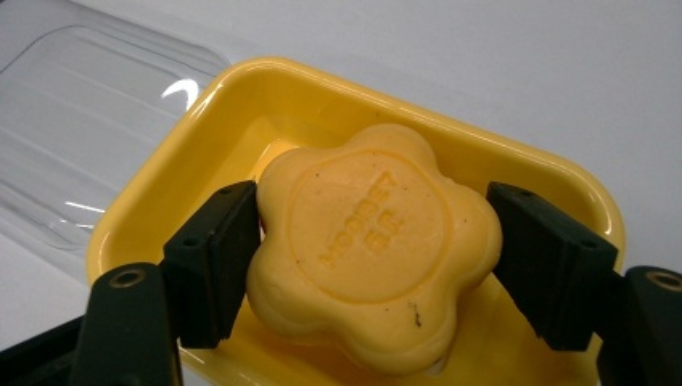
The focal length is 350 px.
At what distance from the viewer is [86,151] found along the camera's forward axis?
15.2 centimetres

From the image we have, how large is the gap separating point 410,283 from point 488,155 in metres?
0.049

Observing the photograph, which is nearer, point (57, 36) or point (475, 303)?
point (475, 303)

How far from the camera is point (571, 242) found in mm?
65

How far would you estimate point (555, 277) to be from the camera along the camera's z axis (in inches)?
2.67

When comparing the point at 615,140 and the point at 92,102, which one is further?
the point at 92,102

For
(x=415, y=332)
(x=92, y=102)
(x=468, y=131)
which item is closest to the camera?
(x=415, y=332)

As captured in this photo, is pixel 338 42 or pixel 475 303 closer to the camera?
pixel 475 303

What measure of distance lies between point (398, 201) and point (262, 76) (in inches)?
2.68

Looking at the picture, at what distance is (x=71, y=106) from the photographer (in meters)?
0.163

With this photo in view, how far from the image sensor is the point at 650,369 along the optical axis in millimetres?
50

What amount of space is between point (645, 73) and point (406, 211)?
150mm

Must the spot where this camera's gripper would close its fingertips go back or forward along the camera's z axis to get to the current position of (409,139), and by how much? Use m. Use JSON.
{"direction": "back", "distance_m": 0.018}

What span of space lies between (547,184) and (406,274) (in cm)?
5.4

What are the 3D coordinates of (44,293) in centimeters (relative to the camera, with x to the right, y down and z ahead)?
(-10.8, 3.7, 12.7)

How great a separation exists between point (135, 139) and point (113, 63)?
51 mm

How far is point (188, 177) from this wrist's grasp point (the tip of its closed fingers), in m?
0.059

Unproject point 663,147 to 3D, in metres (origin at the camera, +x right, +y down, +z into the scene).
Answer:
(0.128, -0.018, 0.138)

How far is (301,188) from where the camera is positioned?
0.282 ft

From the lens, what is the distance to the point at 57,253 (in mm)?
133

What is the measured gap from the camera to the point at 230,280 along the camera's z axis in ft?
0.240

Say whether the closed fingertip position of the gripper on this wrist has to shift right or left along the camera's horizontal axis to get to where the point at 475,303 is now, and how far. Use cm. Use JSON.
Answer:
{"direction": "right", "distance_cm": 3.3}

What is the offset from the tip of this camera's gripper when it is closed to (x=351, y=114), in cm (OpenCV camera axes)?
(-0.5, -3.2, 0.2)

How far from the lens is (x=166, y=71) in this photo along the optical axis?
168 mm

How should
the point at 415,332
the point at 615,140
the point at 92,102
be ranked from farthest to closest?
1. the point at 92,102
2. the point at 615,140
3. the point at 415,332

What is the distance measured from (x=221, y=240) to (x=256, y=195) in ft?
0.065

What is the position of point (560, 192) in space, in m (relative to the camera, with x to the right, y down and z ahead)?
(0.062, 0.000, 0.097)
